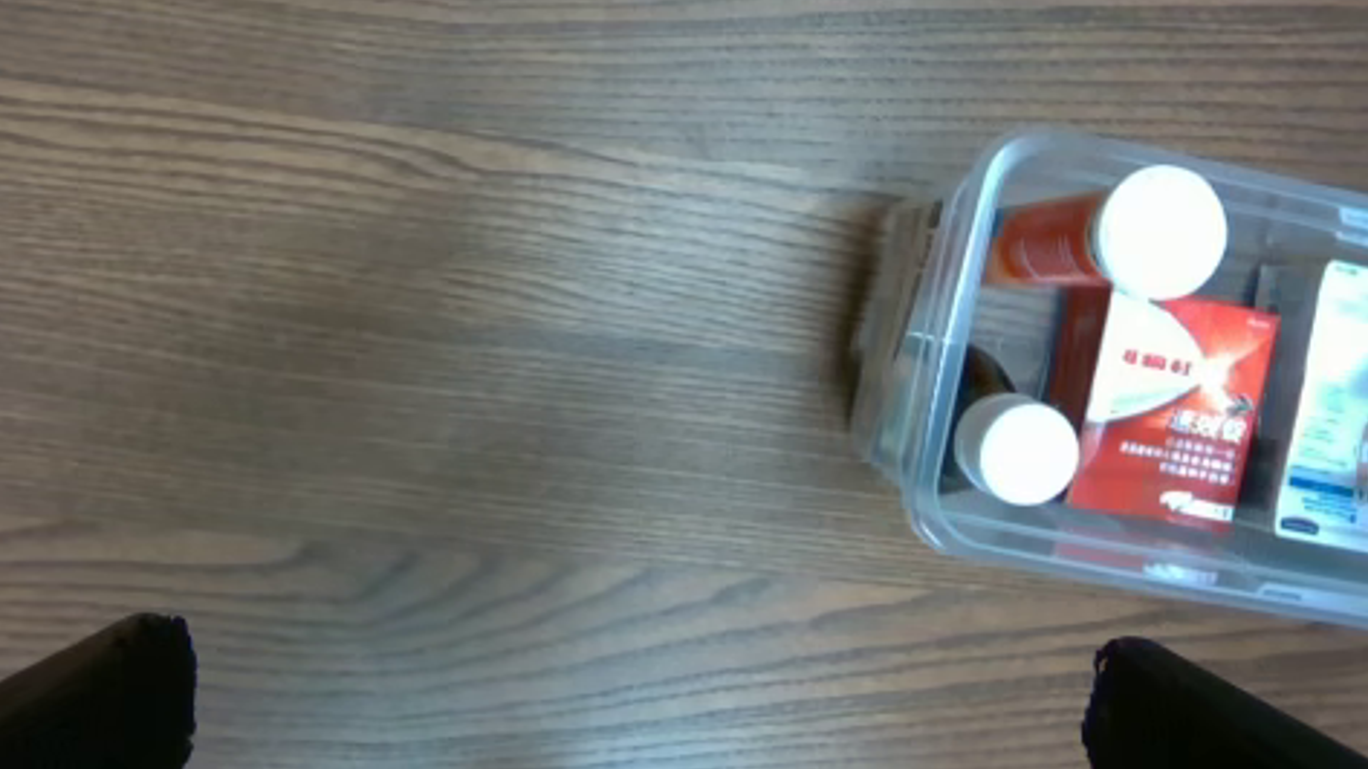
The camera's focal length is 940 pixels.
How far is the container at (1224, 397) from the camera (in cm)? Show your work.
True span ≈ 14.5 cm
Opposite edges: (1188, 597), (1266, 173)
Apparent span = √((1266 - 1188)² + (597 - 173)²) = 431 px
Depth = focal length × true span / apparent span = 940 × 14.5 / 431 = 31.6 cm
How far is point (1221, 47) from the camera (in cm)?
38.5
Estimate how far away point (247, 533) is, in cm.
35.9
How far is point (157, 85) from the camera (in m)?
0.344
